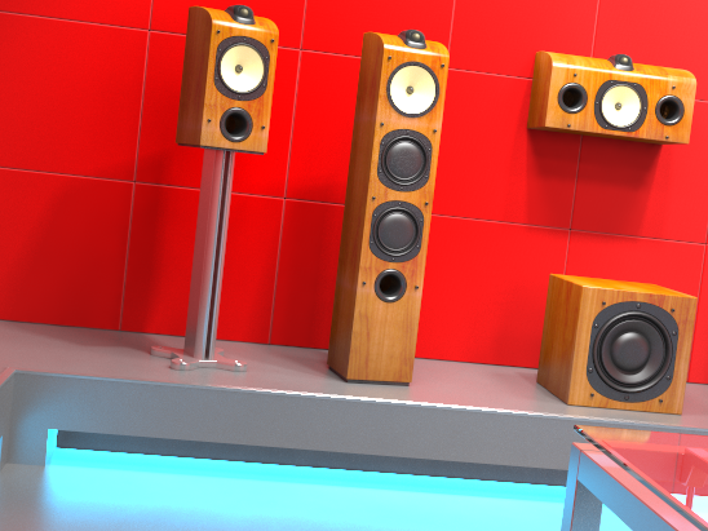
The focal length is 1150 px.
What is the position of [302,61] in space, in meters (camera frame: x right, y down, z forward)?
(-0.17, -0.68, 3.82)

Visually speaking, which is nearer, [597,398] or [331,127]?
[597,398]

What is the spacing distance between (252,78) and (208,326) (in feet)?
2.42

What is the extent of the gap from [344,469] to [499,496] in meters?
0.46

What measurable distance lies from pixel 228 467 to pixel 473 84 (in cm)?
155

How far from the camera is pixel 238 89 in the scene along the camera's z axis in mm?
3269

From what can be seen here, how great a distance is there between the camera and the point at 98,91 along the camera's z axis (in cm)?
376

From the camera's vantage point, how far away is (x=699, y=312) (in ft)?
13.3

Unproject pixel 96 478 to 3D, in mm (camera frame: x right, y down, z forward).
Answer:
(-672, 556, 3009)

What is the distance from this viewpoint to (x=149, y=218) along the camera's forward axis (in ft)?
12.5

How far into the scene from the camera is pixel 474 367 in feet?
12.8

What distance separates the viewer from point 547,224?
3.97 m

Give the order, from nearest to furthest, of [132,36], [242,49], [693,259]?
[242,49]
[132,36]
[693,259]

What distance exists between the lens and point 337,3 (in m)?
3.82

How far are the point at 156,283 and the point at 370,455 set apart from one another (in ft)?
3.22

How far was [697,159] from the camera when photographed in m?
4.01

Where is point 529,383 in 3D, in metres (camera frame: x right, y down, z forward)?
(0.57, 0.38, 3.72)

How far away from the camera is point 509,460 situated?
3.21 metres

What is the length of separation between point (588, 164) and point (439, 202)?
0.54 meters

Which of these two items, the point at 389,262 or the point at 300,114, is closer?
the point at 389,262

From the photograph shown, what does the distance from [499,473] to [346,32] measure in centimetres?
153

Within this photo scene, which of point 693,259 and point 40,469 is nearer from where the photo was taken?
point 40,469

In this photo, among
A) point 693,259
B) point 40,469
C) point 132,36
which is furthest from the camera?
point 693,259
